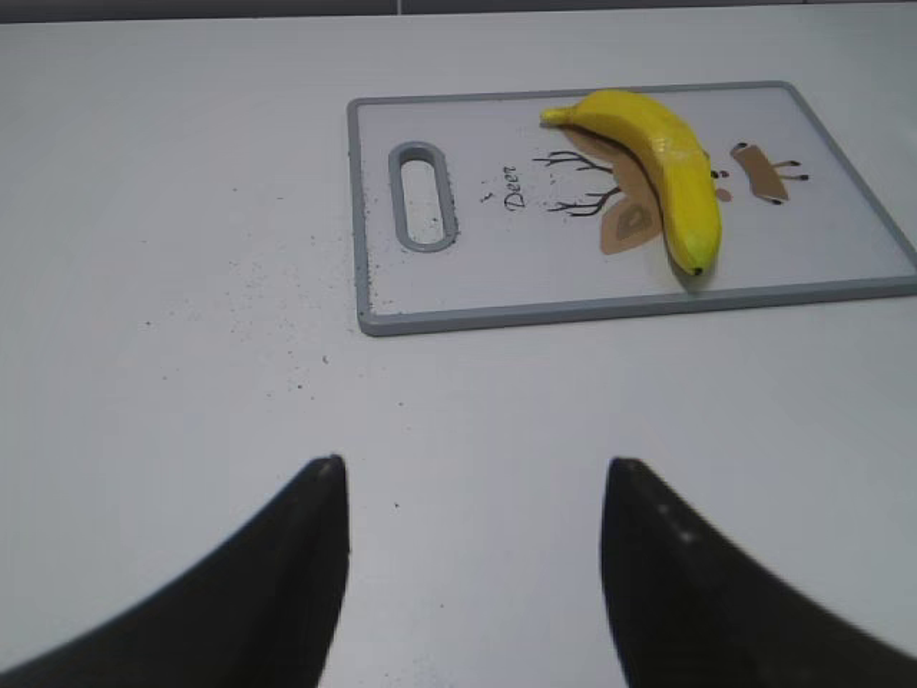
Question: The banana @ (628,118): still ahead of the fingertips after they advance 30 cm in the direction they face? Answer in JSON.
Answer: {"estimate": true}

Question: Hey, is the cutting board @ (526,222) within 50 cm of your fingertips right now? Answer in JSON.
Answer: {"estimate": true}

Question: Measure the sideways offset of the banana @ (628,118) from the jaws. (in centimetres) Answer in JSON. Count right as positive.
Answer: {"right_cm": 11.3}

